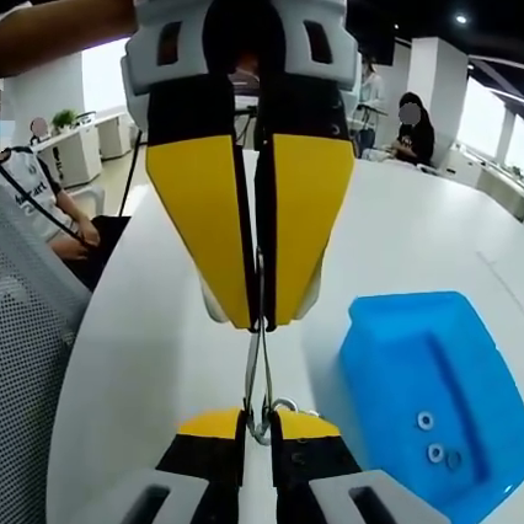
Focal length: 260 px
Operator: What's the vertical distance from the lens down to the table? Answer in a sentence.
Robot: The lens's height over the table is 17 cm.
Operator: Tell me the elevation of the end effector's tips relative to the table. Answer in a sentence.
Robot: The fingertips are 4 cm off the table.
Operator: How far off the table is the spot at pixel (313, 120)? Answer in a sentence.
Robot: Relative to the table, the height of the spot at pixel (313, 120) is 16 cm.
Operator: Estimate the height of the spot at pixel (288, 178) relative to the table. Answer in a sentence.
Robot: The spot at pixel (288, 178) is 15 cm above the table.
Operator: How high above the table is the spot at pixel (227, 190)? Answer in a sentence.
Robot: The spot at pixel (227, 190) is 15 cm above the table.
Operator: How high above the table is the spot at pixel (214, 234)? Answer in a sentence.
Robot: Measured up from the table, the spot at pixel (214, 234) is at 14 cm.
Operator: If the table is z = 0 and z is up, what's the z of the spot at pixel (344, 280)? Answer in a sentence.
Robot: The spot at pixel (344, 280) is 0 cm above the table.
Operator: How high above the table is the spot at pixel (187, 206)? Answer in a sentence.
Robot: The spot at pixel (187, 206) is 14 cm above the table.
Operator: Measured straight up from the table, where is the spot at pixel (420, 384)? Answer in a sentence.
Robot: Measured up from the table, the spot at pixel (420, 384) is at 0 cm.
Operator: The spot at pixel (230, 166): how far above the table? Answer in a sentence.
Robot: The spot at pixel (230, 166) is 15 cm above the table.
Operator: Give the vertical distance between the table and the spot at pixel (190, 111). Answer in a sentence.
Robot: The spot at pixel (190, 111) is 16 cm above the table.
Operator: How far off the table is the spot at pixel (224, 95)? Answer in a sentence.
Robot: Relative to the table, the height of the spot at pixel (224, 95) is 17 cm.
